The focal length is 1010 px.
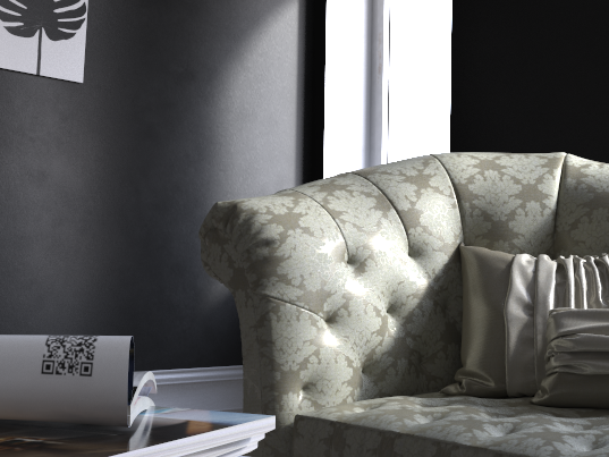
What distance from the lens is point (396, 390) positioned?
8.63ft

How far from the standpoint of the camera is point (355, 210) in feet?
8.87

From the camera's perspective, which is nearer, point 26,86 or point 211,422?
point 211,422

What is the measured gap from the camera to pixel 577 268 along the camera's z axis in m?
2.59

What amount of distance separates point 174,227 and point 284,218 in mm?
1958

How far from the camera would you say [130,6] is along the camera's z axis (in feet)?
14.3

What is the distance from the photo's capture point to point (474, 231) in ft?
9.32

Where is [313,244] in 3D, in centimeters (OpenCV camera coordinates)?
(2, 4, 255)

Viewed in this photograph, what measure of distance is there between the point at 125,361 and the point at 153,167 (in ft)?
12.5

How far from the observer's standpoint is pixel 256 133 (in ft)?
15.6

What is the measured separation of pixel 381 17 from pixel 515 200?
2.41 metres

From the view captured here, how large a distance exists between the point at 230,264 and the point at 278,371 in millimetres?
313

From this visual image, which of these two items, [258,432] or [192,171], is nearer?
[258,432]

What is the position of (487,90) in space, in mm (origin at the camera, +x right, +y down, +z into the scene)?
(749, -568, 4096)

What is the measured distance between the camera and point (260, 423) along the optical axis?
716mm

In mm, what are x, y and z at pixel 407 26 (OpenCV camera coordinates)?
(511, -996, 4957)

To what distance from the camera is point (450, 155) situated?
2.98 m

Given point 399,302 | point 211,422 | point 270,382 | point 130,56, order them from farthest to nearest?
point 130,56 → point 399,302 → point 270,382 → point 211,422

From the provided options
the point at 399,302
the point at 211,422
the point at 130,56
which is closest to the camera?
the point at 211,422

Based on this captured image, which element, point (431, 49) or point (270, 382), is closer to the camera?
point (270, 382)

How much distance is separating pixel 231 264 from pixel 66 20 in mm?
1984

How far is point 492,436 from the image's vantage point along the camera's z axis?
2.01 metres

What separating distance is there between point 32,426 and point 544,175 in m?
2.41
